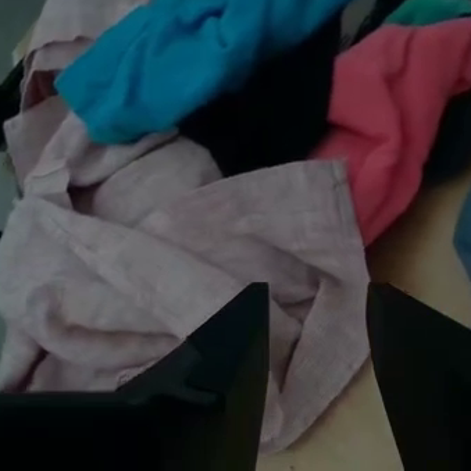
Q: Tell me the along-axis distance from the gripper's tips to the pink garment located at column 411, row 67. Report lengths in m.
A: 0.123 m.
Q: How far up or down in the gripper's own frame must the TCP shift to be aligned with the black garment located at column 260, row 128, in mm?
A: 21 mm up.
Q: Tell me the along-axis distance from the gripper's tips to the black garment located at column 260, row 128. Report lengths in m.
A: 0.132 m.
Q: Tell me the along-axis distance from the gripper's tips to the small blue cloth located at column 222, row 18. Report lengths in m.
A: 0.135 m.
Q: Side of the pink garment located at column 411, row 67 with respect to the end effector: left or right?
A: Right.
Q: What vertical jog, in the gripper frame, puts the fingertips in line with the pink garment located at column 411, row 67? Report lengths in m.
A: 0.050 m up.
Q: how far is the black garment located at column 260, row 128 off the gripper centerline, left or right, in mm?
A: 19 mm to the left.
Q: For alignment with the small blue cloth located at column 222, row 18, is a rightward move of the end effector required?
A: No.
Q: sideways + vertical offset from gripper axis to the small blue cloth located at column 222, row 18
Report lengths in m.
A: 0.036 m to the left / 0.072 m up.
